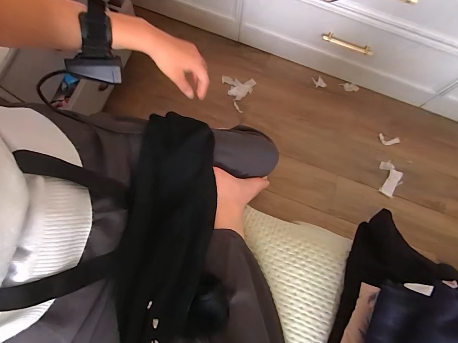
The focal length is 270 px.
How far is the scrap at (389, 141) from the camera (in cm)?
101.6
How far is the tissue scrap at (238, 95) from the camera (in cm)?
103.1
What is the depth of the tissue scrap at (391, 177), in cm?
97.6
